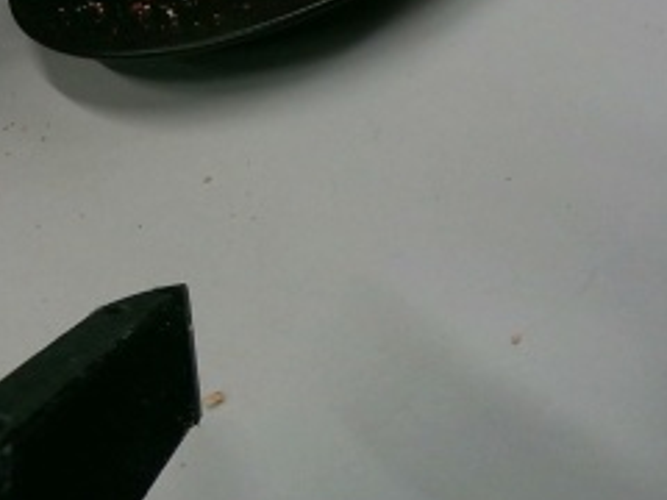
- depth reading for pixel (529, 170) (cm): 15
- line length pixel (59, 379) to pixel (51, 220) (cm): 15
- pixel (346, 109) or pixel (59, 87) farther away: pixel (59, 87)
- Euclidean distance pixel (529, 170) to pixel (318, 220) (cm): 6
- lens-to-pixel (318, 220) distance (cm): 16
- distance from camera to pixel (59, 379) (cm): 7
